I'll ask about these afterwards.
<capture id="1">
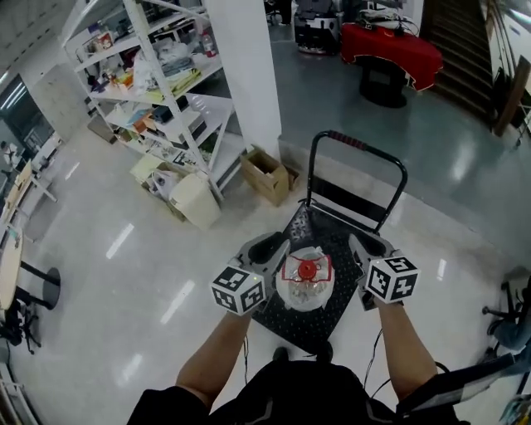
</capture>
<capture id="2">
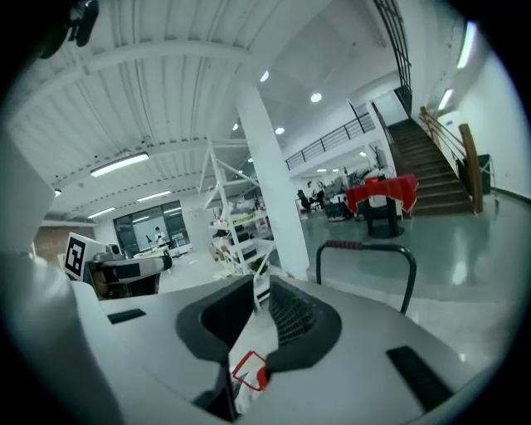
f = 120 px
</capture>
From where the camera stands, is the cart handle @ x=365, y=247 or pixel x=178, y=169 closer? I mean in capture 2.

The cart handle @ x=365, y=247.

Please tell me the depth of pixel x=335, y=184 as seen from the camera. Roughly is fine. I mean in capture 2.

About 299 centimetres.

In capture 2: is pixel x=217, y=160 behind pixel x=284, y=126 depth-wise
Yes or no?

No.

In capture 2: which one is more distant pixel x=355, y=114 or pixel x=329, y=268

Pixel x=355, y=114.

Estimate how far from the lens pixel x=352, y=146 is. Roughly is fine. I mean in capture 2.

About 468 centimetres.

